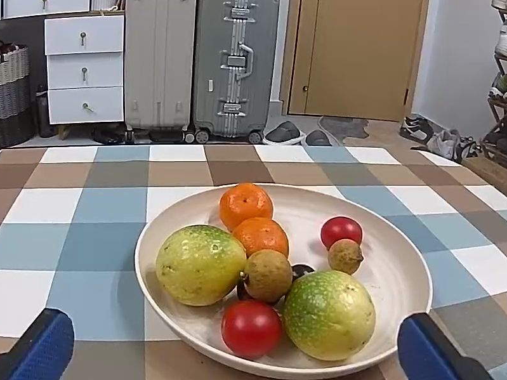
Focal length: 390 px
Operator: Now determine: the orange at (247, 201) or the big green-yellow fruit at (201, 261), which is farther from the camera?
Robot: the orange
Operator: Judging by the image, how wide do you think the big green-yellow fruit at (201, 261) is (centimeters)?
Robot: around 5.5 centimeters
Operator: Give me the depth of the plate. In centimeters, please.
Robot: around 29.8 centimeters
